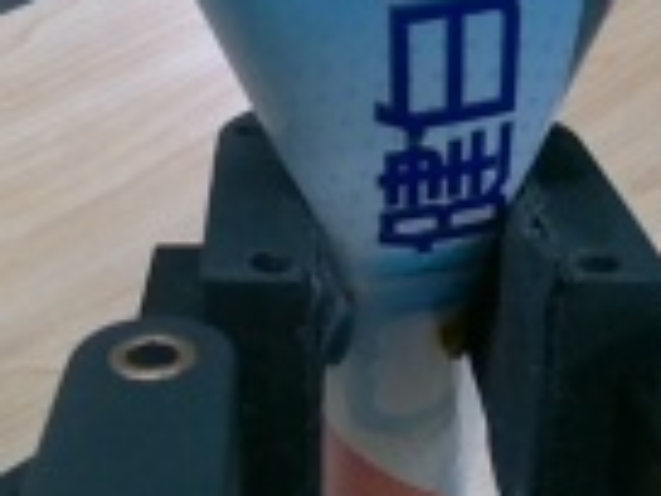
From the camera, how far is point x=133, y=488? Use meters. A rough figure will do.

0.06 meters.

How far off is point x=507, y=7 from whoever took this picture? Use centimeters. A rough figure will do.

7 centimeters.

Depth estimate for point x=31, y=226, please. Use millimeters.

385 millimeters.

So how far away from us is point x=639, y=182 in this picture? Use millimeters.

399 millimeters.

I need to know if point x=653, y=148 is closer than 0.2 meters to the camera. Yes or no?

No.

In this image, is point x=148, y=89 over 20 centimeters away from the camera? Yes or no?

Yes.

